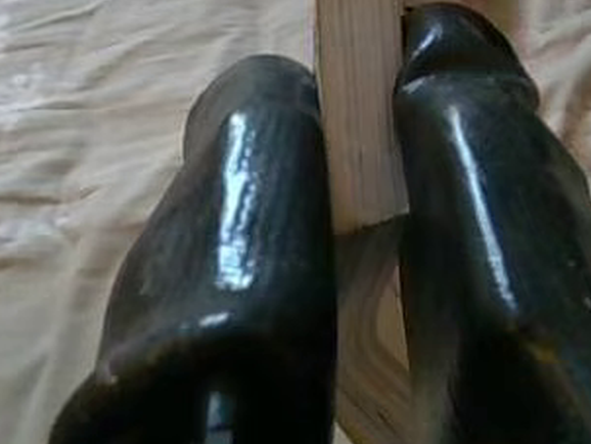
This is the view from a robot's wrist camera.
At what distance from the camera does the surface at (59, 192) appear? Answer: 50.8 cm
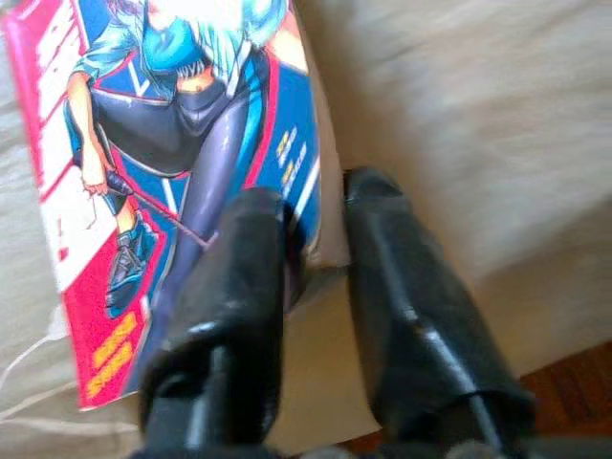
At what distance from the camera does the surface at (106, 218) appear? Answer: 14.4 cm
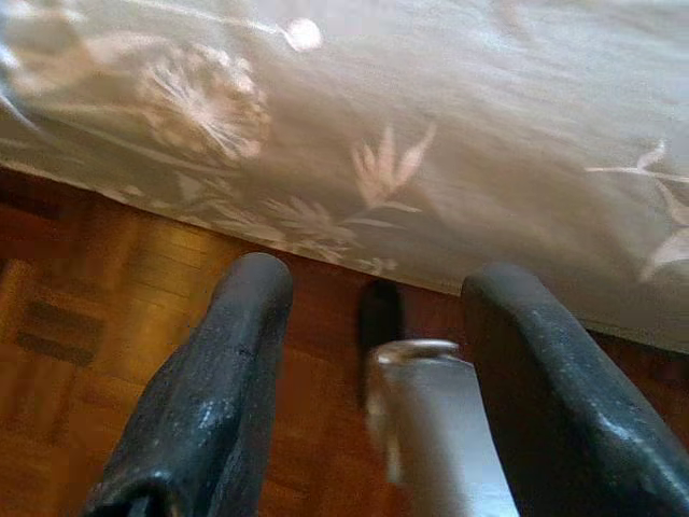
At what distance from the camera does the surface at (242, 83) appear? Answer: 25.4 cm
